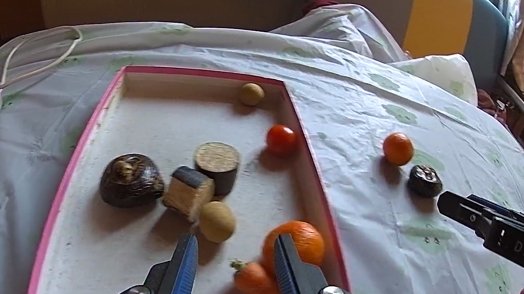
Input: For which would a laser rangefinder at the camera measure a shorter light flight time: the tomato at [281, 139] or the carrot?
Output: The carrot
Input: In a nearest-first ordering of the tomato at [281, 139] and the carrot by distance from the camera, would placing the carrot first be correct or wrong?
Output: Correct
